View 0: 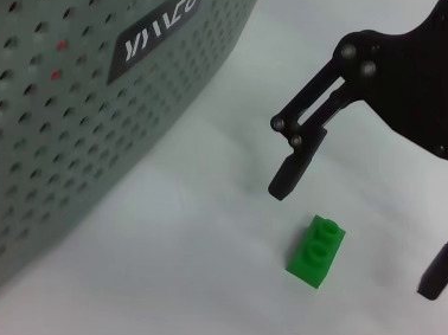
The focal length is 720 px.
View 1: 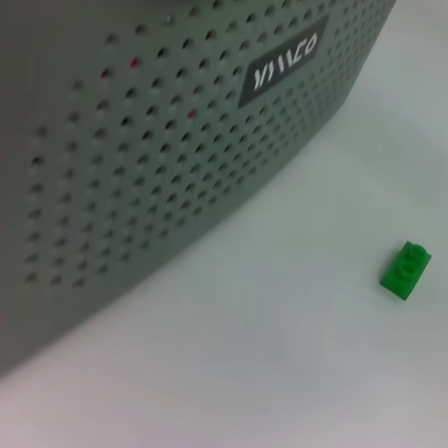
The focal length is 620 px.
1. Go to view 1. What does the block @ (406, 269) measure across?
1.6cm
